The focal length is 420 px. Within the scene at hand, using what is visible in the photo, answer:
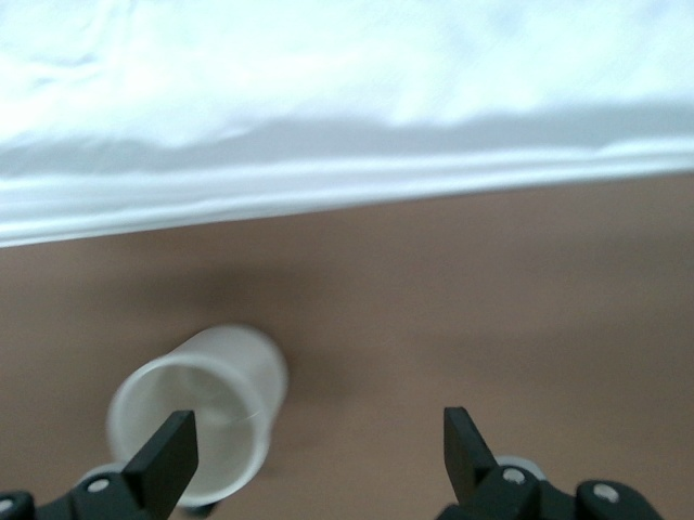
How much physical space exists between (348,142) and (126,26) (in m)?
0.181

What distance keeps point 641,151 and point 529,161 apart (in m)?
0.076

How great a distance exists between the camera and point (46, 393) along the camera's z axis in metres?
0.338

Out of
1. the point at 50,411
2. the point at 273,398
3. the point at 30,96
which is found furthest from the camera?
the point at 50,411

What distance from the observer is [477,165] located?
0.296 m

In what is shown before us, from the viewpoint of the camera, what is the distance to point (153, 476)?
0.379ft

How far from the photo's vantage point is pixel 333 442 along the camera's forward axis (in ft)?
1.092

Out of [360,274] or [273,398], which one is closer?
[273,398]

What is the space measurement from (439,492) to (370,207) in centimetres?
23.3

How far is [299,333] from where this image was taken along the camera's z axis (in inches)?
12.74

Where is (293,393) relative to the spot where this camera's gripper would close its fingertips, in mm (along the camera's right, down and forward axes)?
(-33, 44, 166)

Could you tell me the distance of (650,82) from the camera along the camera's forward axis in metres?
0.285

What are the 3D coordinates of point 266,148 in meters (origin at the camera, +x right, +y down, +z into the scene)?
(-0.060, -0.082, 0.304)

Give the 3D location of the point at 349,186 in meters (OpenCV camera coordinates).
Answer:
(0.000, -0.054, 0.303)

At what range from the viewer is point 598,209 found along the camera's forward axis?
30.3cm

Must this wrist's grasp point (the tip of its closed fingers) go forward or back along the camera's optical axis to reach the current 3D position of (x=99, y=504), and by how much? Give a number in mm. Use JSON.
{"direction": "back", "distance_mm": 68}

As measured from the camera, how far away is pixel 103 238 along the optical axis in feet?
1.051

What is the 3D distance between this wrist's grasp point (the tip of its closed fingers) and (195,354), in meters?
0.113

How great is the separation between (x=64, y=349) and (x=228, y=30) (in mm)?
277

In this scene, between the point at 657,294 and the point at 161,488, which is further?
the point at 657,294

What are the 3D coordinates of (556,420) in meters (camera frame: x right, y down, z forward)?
(0.160, 0.123, 0.322)

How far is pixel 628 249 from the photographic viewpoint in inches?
12.00

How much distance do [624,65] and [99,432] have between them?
19.05 inches

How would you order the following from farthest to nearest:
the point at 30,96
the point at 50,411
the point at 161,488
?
the point at 50,411, the point at 30,96, the point at 161,488

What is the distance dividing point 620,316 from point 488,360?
0.103 metres

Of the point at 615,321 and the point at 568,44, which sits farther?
the point at 615,321

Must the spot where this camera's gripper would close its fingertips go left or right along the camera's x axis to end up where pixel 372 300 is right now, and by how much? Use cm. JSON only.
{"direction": "right", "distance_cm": 2.8}
